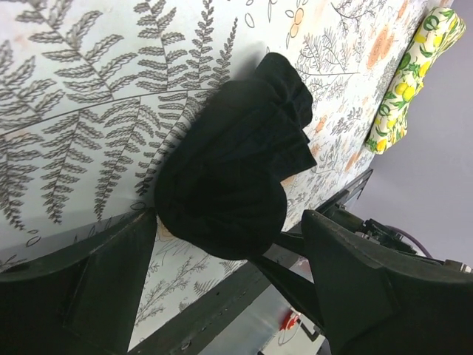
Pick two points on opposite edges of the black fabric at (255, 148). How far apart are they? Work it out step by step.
True span ≈ 10.4 cm
Endpoints: (191, 243), (301, 81)
Span in the image = √((301 - 191)² + (243 - 81)²) = 196 px
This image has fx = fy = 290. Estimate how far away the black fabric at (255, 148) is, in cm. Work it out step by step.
Distance = focal length · true span / span in the image = 290 · 10.4 / 196 = 15.4 cm
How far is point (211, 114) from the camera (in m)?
0.140
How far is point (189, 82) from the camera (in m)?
0.130
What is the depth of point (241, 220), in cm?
14.4
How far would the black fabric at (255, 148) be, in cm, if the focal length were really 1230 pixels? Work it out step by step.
Distance = focal length · true span / span in the image = 1230 · 10.4 / 196 = 65.3 cm
